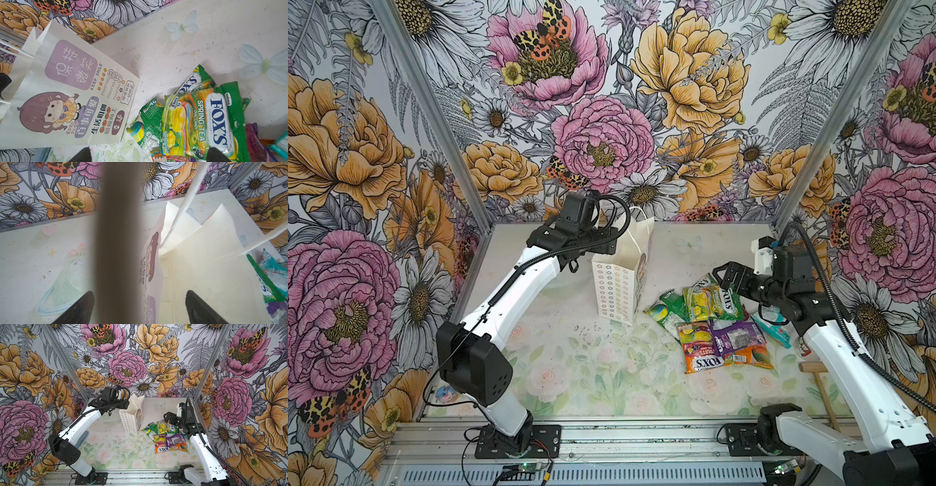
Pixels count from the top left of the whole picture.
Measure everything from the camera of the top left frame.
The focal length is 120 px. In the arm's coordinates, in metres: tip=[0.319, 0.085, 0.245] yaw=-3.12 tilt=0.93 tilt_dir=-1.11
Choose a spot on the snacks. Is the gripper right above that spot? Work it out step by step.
Snacks: pixel (148, 119)
Where the gripper would land: (193, 140)
Gap right in the image ≈ -0.116 m
Gap up in the image ≈ 0.042 m
Image right, in the arm's axes = (cos(yaw), sin(yaw)) = (cos(-3.12), sin(-3.12)) = (-1.000, -0.022)
Image up, in the arm's axes = (-sin(yaw), cos(yaw)) = (0.022, -1.000)
Move = gap right × image right + gap up × image up = -0.116 × (-1.000, -0.022) + 0.042 × (0.022, -1.000) = (0.117, -0.039) m
New position = tip + move = (0.319, 0.085) + (0.117, -0.039) = (0.436, 0.046) m
Distance to move = √(0.117² + (-0.039)²) = 0.123 m
Lined up (within 0.02 m)? 0.123 ≥ 0.02, so no
